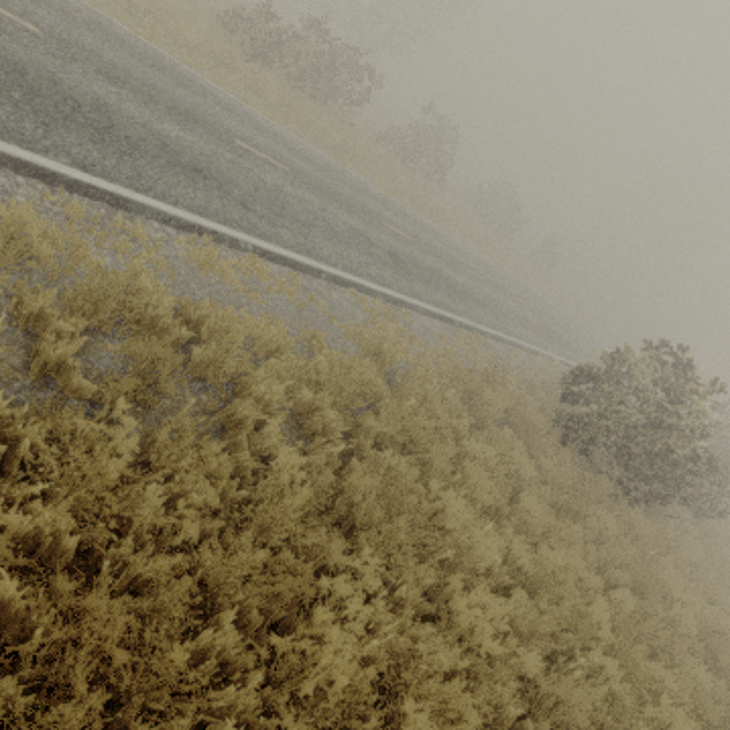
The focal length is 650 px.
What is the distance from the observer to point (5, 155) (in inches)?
269

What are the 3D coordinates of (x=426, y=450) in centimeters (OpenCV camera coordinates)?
(85, 118, 890)

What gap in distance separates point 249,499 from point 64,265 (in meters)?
2.90

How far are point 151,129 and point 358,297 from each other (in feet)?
14.5

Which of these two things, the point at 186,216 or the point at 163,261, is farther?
the point at 186,216

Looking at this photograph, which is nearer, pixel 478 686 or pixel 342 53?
pixel 478 686

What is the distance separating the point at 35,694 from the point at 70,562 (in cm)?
115

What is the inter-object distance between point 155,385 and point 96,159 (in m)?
3.90

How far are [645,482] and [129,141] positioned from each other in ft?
45.8

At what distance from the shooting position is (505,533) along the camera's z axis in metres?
8.86

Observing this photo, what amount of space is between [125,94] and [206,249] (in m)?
3.61

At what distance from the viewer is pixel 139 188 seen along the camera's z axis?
8.49 metres

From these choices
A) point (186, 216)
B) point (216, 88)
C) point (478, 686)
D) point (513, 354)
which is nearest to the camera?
point (478, 686)

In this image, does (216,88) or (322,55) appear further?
(322,55)

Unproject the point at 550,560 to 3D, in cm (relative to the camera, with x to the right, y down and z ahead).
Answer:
(243, 256, 838)

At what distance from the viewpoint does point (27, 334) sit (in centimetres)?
531

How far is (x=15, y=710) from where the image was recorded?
304 centimetres

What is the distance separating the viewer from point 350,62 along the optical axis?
1073 inches

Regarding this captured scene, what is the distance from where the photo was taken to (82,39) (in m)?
10.9

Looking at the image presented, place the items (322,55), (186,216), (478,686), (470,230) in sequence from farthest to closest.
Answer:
(470,230) → (322,55) → (186,216) → (478,686)
